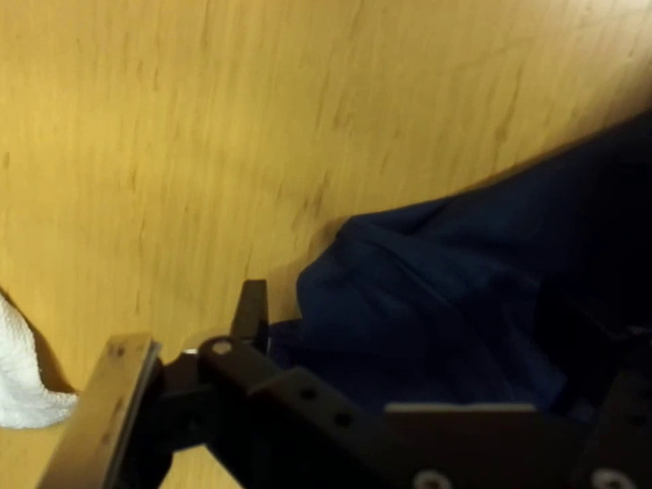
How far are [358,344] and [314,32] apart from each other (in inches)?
4.57

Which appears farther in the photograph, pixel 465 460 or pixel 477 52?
pixel 477 52

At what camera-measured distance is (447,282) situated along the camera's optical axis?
7.06 inches

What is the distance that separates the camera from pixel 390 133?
7.23 inches

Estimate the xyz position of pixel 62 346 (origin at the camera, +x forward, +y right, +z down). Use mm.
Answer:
(237, -127, 49)

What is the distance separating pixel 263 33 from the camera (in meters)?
0.181

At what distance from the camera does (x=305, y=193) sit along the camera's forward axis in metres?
0.195

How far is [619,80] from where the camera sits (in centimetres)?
16.7

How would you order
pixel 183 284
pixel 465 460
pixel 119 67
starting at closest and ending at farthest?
pixel 465 460 → pixel 119 67 → pixel 183 284

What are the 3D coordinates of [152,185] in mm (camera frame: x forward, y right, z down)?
(205, -72, -24)

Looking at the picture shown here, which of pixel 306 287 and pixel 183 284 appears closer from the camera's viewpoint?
pixel 306 287

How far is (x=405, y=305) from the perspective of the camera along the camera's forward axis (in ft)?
0.606

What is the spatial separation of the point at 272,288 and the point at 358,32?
0.345ft

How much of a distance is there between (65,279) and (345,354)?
0.133 metres

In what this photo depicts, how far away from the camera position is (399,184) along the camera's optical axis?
18.8cm

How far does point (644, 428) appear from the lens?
83 millimetres

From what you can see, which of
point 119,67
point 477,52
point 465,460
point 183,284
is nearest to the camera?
point 465,460

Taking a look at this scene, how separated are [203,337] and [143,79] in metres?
0.110

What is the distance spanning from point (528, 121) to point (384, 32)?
59 millimetres

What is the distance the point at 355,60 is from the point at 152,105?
82 millimetres

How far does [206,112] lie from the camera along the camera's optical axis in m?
0.193

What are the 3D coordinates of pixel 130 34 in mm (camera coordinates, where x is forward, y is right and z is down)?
(189, -74, -80)

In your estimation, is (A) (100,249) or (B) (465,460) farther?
(A) (100,249)
